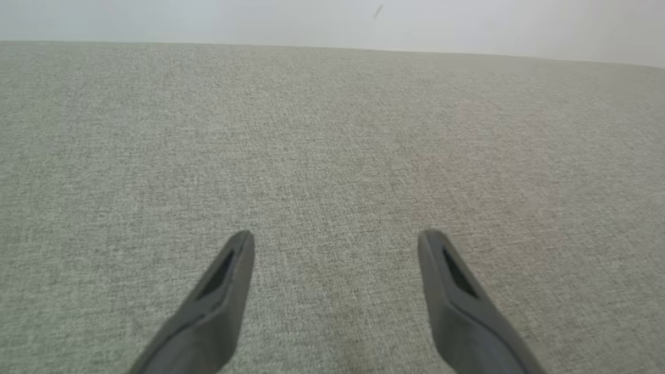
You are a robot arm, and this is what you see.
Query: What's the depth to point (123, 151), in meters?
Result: 0.202 m
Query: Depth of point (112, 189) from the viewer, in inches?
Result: 7.1 in
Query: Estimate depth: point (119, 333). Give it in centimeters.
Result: 13.1 cm
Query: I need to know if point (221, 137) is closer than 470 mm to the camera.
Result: yes
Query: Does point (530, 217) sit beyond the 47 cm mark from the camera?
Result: no
